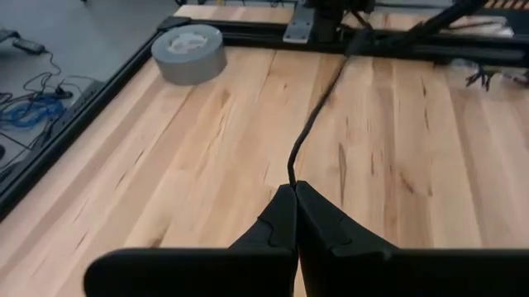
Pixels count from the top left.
Query: How much jaw opening does the spool require? Round it.
Result: about 12 cm
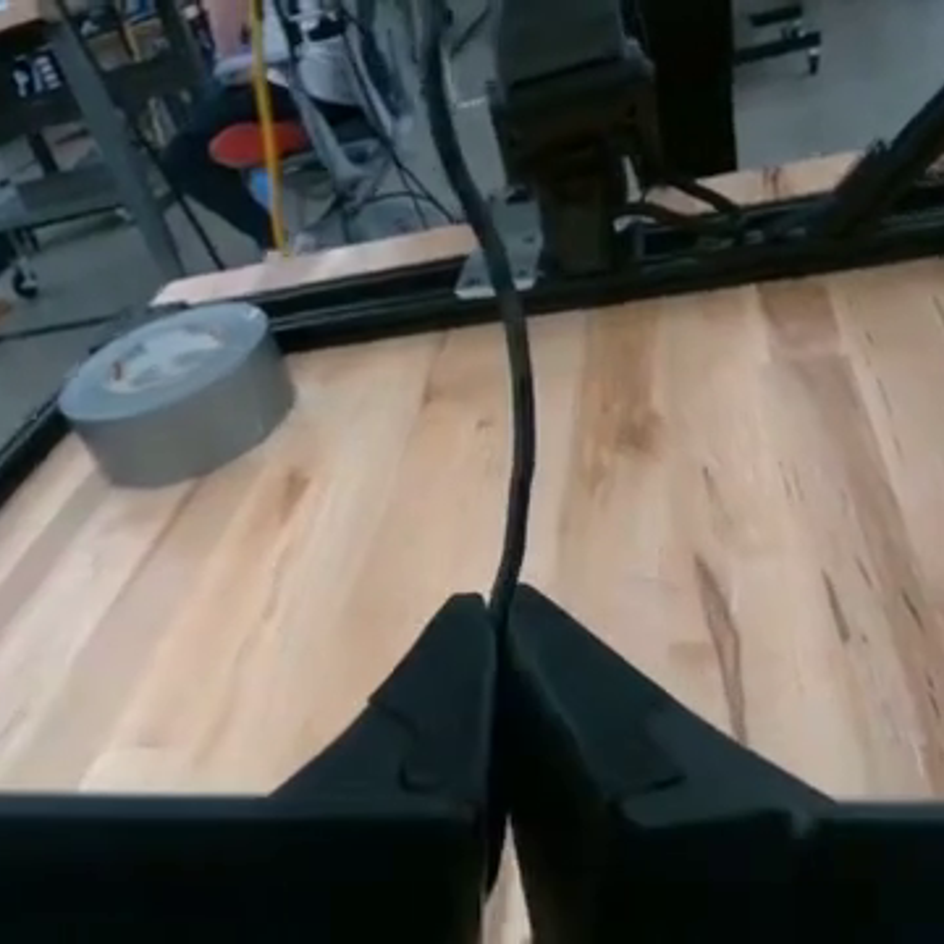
Query: How much jaw opening does the grey tape roll require? Round it.
Result: about 12 cm
